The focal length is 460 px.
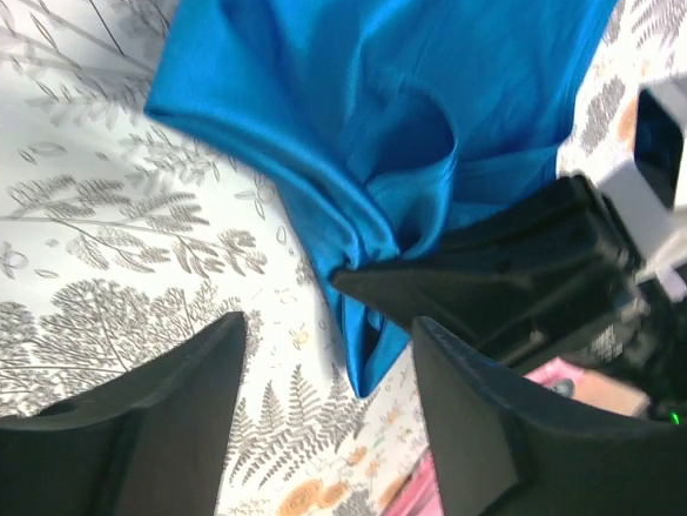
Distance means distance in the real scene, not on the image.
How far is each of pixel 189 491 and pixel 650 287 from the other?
9.22 inches

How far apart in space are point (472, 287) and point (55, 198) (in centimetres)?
17.5

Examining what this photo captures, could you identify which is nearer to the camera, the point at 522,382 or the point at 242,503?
the point at 522,382

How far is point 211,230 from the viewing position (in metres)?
0.195

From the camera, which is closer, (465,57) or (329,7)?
(329,7)

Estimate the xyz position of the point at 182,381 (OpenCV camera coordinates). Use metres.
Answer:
(-0.031, 0.024, 0.087)

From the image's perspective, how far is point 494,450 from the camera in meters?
0.073

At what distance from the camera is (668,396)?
255 mm

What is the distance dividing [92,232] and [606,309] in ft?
0.686

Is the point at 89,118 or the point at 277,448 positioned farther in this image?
the point at 277,448

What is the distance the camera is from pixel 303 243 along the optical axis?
8.93 inches

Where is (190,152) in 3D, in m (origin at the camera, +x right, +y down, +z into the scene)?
(-0.058, -0.040, 0.174)

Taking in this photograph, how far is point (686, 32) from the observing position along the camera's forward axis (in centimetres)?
41.0

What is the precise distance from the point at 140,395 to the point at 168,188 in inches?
4.41

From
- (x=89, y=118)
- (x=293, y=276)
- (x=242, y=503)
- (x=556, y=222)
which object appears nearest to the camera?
(x=89, y=118)

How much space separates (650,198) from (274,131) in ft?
0.544

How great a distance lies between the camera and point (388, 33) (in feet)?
0.675

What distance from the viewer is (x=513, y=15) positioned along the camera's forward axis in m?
0.256

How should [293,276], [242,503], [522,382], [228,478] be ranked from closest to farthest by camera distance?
1. [522,382]
2. [293,276]
3. [228,478]
4. [242,503]

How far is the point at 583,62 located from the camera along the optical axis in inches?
12.44

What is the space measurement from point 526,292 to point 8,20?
0.213 meters

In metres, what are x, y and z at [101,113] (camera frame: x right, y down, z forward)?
(-0.079, -0.047, 0.149)

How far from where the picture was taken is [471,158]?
285 millimetres
